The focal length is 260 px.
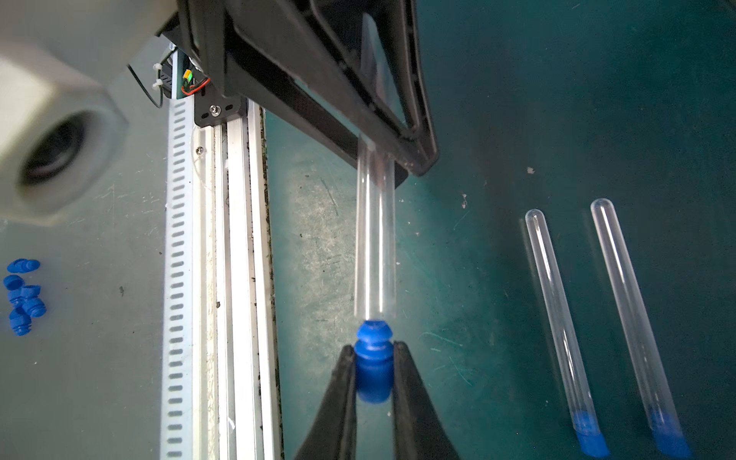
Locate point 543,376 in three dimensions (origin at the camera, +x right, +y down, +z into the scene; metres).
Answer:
(0.135, 0.116, 0.199)

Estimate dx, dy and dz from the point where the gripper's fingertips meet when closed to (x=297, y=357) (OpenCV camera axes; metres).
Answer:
(-0.068, 0.076, 0.152)

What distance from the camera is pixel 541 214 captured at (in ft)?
0.717

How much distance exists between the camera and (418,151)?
0.095 meters

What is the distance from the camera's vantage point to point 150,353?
0.936 ft

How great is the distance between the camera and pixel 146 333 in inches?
11.47

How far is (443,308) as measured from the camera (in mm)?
224

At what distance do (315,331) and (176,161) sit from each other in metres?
0.270

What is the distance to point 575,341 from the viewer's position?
0.197 metres

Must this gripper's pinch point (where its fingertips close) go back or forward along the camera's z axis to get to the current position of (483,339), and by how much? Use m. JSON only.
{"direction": "forward", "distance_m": 0.117}

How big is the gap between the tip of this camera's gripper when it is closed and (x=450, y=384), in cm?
15.7

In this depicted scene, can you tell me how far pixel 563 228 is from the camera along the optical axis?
214 mm

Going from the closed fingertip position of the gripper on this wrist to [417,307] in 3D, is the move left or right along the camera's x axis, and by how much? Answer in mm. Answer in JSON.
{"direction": "right", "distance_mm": 44}

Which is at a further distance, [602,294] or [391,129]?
[602,294]

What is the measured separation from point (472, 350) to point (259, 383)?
7.98 inches

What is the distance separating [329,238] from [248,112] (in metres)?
0.187

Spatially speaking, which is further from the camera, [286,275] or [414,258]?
[286,275]

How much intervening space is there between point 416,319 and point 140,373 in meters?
0.308

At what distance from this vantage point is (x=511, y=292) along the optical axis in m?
0.214

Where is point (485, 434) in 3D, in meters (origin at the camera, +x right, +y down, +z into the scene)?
(0.091, 0.159, 0.201)

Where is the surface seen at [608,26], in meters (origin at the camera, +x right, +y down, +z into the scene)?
(0.221, -0.161, 0.235)

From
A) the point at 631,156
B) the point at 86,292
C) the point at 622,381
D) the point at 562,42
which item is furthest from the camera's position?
the point at 86,292

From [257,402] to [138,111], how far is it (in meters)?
0.392

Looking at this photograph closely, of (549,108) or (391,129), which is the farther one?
(549,108)

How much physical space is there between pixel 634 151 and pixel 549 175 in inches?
2.58

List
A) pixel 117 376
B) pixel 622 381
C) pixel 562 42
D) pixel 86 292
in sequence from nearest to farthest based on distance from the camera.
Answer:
pixel 622 381 → pixel 562 42 → pixel 117 376 → pixel 86 292

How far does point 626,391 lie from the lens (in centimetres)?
18.5
